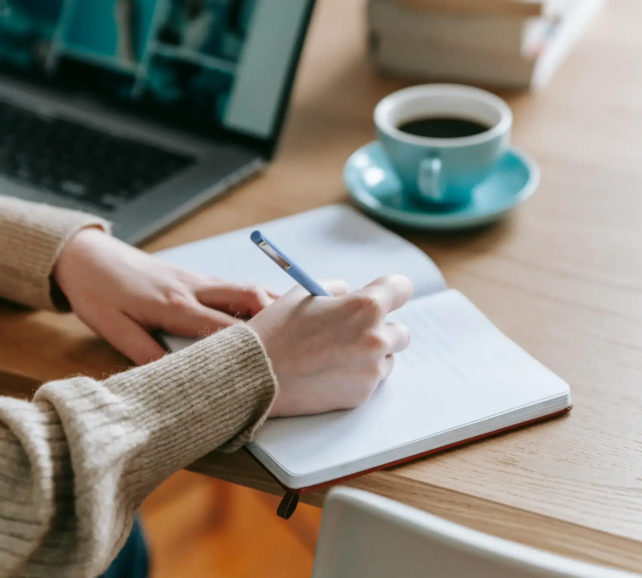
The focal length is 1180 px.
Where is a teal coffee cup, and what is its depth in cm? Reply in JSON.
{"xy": [442, 139], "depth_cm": 88.6}
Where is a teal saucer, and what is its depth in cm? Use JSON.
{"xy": [420, 214], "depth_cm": 87.4}
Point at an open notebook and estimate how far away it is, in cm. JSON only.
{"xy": [423, 375], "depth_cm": 72.3}
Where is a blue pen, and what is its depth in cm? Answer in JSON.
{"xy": [288, 265], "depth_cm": 71.0}
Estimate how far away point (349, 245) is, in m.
0.851
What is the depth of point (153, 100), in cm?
101.7
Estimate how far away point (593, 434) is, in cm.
69.6
